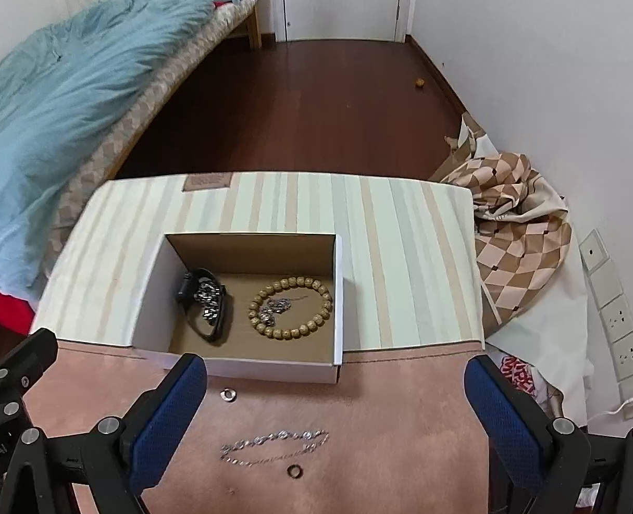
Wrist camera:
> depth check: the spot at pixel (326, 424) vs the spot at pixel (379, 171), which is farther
The spot at pixel (379, 171)
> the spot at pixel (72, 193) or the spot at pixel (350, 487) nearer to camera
The spot at pixel (350, 487)
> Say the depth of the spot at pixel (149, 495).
21.6 centimetres
